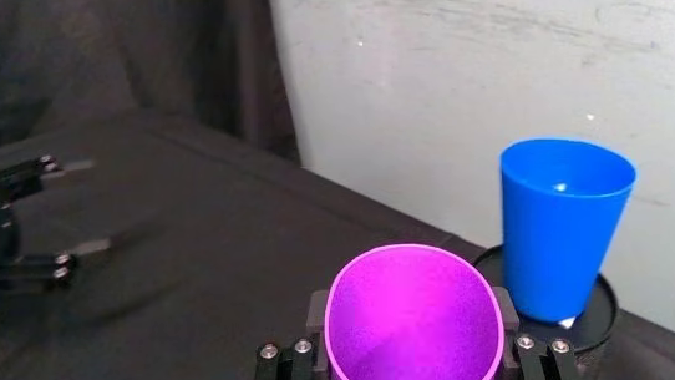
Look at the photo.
Please, the length of the blue cup seen at (562, 222)?
Roughly 9.4 centimetres.
the blue cup seen at (562, 222), width
Roughly 5.2 centimetres.
How far is the blue cup seen at (562, 222) from the purple cup seen at (411, 322)?
Roughly 9.2 centimetres.
what is distance of the purple cup seen at (411, 322) to the camera
Roughly 16.9 centimetres.
